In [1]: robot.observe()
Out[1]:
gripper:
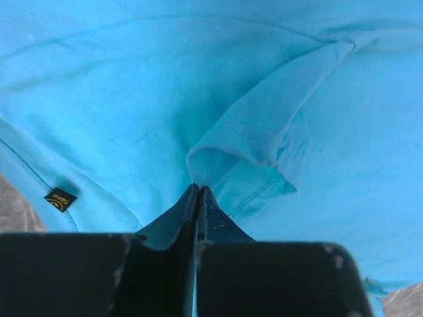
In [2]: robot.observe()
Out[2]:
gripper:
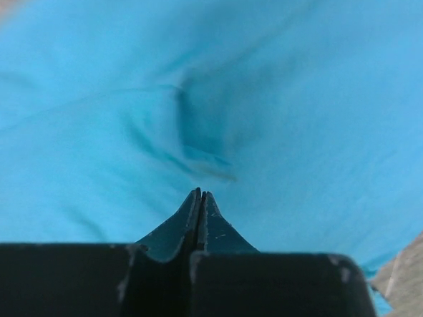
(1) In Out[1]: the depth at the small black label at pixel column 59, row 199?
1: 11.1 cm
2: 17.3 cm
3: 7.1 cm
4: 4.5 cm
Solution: 2: 17.3 cm
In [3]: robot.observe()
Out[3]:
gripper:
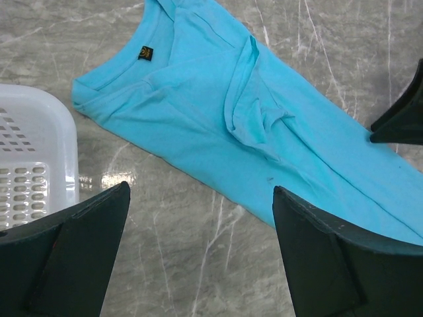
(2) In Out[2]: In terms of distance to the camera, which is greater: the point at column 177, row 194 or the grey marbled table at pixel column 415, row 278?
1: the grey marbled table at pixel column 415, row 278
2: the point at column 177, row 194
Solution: 1: the grey marbled table at pixel column 415, row 278
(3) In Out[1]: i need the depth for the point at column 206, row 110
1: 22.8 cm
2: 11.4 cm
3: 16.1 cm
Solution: 3: 16.1 cm
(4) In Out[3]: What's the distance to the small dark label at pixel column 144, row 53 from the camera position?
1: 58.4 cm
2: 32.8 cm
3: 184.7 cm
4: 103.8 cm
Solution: 2: 32.8 cm
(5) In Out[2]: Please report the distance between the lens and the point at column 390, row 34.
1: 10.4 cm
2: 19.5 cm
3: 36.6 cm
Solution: 2: 19.5 cm
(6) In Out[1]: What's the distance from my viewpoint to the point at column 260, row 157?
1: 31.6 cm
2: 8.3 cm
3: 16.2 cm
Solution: 3: 16.2 cm
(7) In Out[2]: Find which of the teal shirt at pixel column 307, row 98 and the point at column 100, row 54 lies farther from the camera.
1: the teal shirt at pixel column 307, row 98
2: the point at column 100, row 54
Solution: 1: the teal shirt at pixel column 307, row 98
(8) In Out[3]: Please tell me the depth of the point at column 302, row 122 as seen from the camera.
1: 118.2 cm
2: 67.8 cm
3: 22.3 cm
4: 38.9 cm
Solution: 4: 38.9 cm
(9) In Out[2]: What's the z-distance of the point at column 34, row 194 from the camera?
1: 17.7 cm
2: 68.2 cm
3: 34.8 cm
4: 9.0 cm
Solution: 1: 17.7 cm
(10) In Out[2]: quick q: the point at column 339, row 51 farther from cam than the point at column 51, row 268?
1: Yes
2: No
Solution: 1: Yes
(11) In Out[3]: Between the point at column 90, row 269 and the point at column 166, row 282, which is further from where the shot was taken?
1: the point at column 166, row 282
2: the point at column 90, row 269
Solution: 1: the point at column 166, row 282
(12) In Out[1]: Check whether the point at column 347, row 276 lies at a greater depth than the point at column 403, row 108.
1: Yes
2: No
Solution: 2: No
